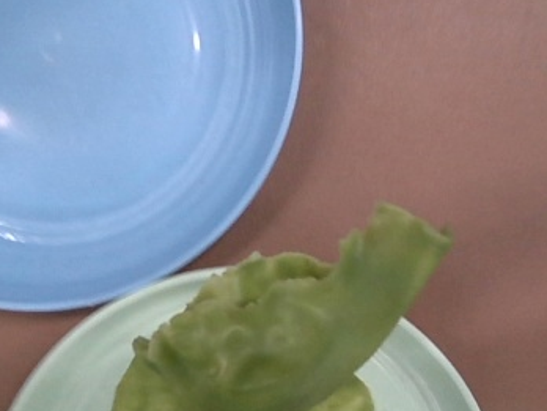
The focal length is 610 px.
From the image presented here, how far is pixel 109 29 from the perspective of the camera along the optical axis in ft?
0.76

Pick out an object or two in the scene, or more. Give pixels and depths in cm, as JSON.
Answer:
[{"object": "lettuce", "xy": [280, 344], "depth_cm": 13.2}]

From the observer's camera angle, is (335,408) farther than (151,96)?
No

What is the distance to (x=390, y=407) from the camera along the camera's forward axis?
0.23m

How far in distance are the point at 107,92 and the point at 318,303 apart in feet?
0.46

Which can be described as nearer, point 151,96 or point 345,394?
point 345,394

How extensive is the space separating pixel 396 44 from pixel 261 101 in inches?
2.33

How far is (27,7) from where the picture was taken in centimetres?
23.2

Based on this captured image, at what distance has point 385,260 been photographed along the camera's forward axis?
5.27 inches

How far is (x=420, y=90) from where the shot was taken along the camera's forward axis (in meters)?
0.24

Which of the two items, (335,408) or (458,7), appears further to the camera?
(458,7)

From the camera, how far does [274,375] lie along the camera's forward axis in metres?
0.13

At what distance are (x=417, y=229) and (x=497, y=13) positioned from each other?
0.14 metres

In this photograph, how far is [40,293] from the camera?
0.23 meters

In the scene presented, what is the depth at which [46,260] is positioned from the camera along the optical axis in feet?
0.76

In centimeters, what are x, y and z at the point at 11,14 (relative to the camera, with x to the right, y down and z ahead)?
(-10.0, -7.3, 23.2)

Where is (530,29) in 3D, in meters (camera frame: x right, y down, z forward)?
(0.101, -0.069, 0.240)

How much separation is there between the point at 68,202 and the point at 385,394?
14.2 cm
